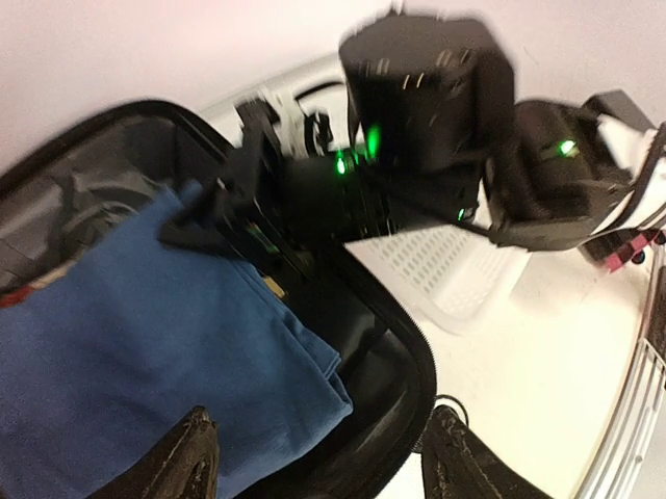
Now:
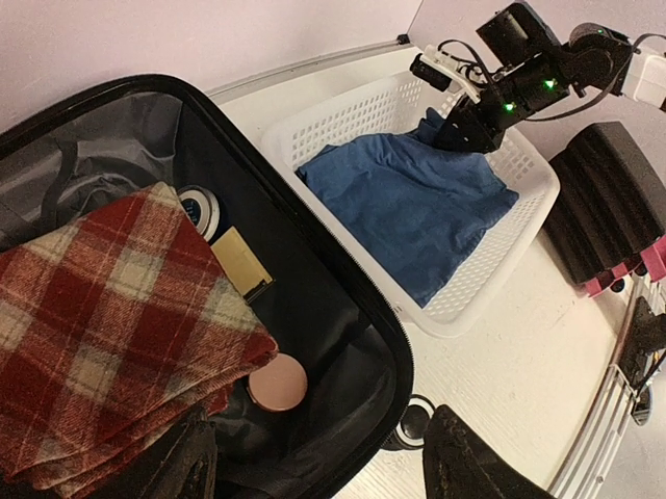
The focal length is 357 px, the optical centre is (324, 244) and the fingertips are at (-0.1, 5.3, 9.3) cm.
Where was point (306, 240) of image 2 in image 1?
[313, 250]
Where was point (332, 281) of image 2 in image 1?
[344, 288]
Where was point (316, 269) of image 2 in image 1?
[327, 278]
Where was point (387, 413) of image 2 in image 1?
[414, 416]
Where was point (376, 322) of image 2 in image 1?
[393, 327]
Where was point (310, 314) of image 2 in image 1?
[326, 324]
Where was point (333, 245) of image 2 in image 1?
[340, 253]
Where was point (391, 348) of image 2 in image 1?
[411, 351]
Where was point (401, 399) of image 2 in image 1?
[425, 402]
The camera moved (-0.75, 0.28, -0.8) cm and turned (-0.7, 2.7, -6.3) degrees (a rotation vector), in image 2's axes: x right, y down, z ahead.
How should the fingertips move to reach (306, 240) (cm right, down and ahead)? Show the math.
Same point in image 1: (313, 250)
Lens distortion: small
Corrected for the turn = (313, 250) rotated by (0.7, -2.7, 6.3) degrees = (296, 243)
Disparity in x = 296 − 306 = -10 px
Pixels from centre = 296 − 324 = -28 px
Depth = (focal length × move right − pixels from centre × move ahead) ÷ disparity = (357 × (-0.75) − (-28) × (-0.8)) ÷ (-10) = (-267.75 − 22.4) ÷ (-10) = -290.15 ÷ (-10) = 29.0 cm
Right of the camera = (x − centre x) × depth ÷ focal length = (306 − 324) × 29.0 ÷ 357 = -1.5 cm
Down from the camera = (y − centre y) × depth ÷ focal length = (240 − 244) × 29.0 ÷ 357 = -0.3 cm
From the fingertips = (right, down, depth) − fingertips = (-1.5, -0.3, 29.0) − (-0.1, 5.3, 9.3) = (-1.4, -5.6, 19.7) cm
Would closing now pinch that exact spot? no
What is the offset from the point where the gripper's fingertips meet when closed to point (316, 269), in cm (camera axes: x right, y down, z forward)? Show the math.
Same point in image 1: (327, 278)
Lens distortion: small
Corrected for the turn = (327, 278) rotated by (0.7, -2.7, 6.3) degrees = (307, 273)
Disparity in x = 307 − 316 = -9 px, too small to triangulate
Depth ≈ 28.9 cm
Right of the camera = (x − centre x) × depth ÷ focal length = (316 − 324) × 28.9 ÷ 357 = -0.6 cm
Down from the camera = (y − centre y) × depth ÷ focal length = (269 − 244) × 28.9 ÷ 357 = 2.0 cm
From the fingertips = (right, down, depth) − fingertips = (-0.6, 2.0, 28.9) − (-0.1, 5.3, 9.3) = (-0.5, -3.3, 19.6) cm
Would closing now pinch that exact spot? no
